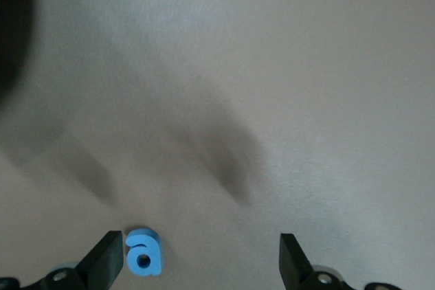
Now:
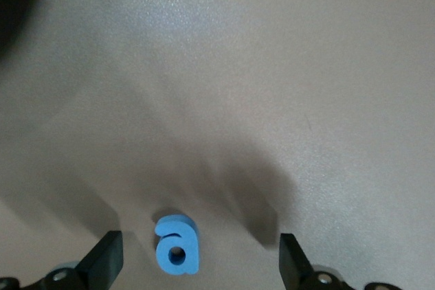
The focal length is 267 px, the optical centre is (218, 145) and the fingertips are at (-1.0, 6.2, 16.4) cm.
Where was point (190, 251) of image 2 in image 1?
[154, 257]
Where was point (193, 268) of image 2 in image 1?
[157, 270]
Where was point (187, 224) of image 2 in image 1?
[151, 236]
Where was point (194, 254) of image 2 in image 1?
[157, 259]
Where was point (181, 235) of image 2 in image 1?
[146, 245]
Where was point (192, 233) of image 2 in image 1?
[155, 244]
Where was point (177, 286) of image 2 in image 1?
[145, 285]
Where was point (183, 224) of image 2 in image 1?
[148, 237]
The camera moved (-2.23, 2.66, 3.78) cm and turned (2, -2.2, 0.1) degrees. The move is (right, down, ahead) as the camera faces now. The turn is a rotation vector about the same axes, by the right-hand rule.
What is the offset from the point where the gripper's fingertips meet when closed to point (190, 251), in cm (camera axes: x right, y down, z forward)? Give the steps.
Match in image 1: (154, 257)
Lens distortion: small
Corrected for the turn = (154, 257) rotated by (-2, 2.2, -0.1) degrees = (164, 267)
Disparity in x = 164 - 190 = -26 px
Pixels from centre = 164 - 218 = -54 px
Depth = (focal length * move right - pixels from centre * move ahead) / disparity = (267 * (-2.23) - (-54) * 3.78) / (-26) = (-595.41 - (-204.12)) / (-26) = -391.29 / (-26) = 15.0 cm
Right of the camera = (x - centre x) * depth / focal length = (190 - 218) * 15.0 / 267 = -1.6 cm
Down from the camera = (y - centre y) * depth / focal length = (251 - 145) * 15.0 / 267 = 6.0 cm
From the fingertips = (right, down, depth) - fingertips = (-1.6, 6.0, 15.0) - (-1.0, 6.2, 16.4) = (-0.6, -0.2, -1.4) cm
Between the fingers? yes
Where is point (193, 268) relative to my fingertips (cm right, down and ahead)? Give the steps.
Match in image 1: (157, 270)
Lens distortion: small
Corrected for the turn = (157, 270) rotated by (-2, 2.2, -0.1) degrees = (167, 281)
Disparity in x = 167 - 193 = -26 px
Pixels from centre = 167 - 218 = -51 px
Depth = (focal length * move right - pixels from centre * move ahead) / disparity = (267 * (-2.23) - (-51) * 3.78) / (-26) = (-595.41 - (-192.78)) / (-26) = -402.63 / (-26) = 15.5 cm
Right of the camera = (x - centre x) * depth / focal length = (193 - 218) * 15.5 / 267 = -1.5 cm
Down from the camera = (y - centre y) * depth / focal length = (268 - 145) * 15.5 / 267 = 7.1 cm
From the fingertips = (right, down, depth) - fingertips = (-1.5, 7.1, 15.5) - (-1.0, 6.2, 16.4) = (-0.5, 0.9, -0.9) cm
Between the fingers? yes
